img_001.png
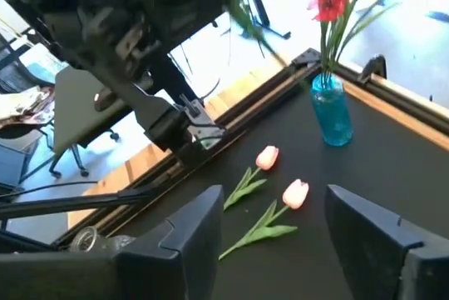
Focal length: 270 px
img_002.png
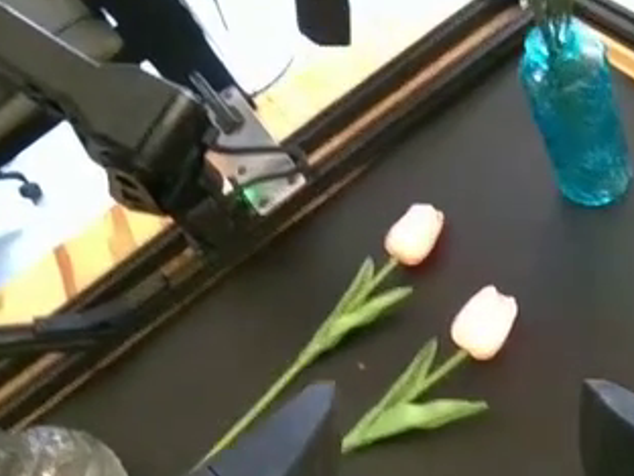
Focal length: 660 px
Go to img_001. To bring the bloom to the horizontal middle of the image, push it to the left.
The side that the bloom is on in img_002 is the right.
